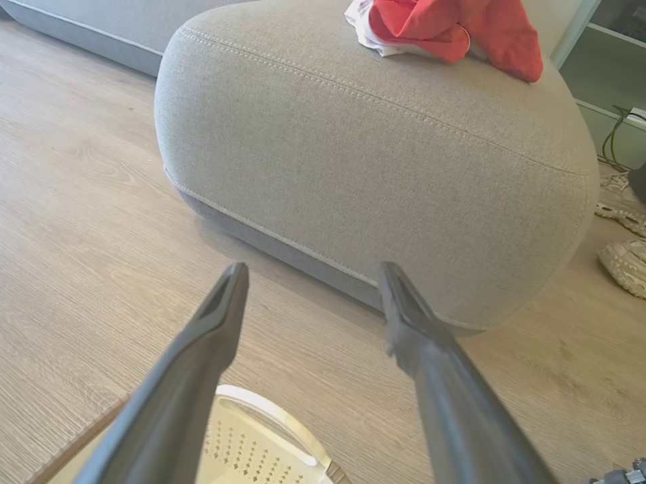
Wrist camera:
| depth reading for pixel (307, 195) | 41.8 centimetres |
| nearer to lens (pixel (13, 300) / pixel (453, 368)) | Pixel (453, 368) |
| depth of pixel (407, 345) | 8.5 centimetres |
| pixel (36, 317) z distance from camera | 44.6 centimetres |
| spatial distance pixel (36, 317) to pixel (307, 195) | 41.2 centimetres |
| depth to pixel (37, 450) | 34.7 centimetres |
